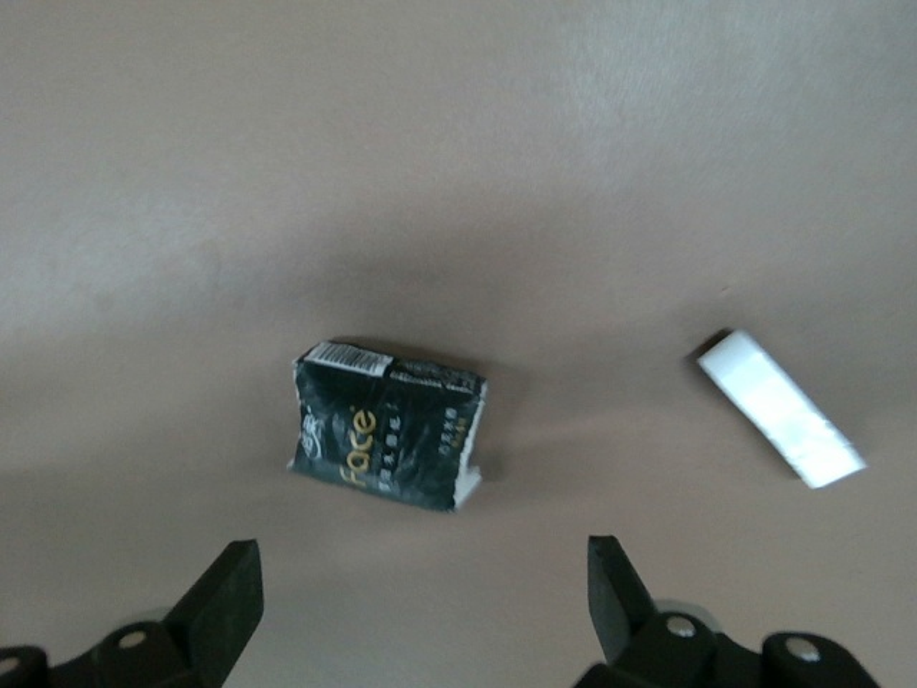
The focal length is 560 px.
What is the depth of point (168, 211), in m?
0.225
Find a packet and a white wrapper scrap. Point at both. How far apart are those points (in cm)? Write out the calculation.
Packet: pixel (389, 426), depth ≈ 20.9 cm
White wrapper scrap: pixel (781, 407), depth ≈ 19.7 cm
Difference across the image ≈ 14.2 cm
Depth difference = 20.9 - 19.7 = 1.2 cm
Straight-line distance = √(difference across the image² + depth difference²) = √(14.2² + 1.2²) = 14.3 cm
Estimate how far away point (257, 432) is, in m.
0.253
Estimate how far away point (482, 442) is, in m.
0.239
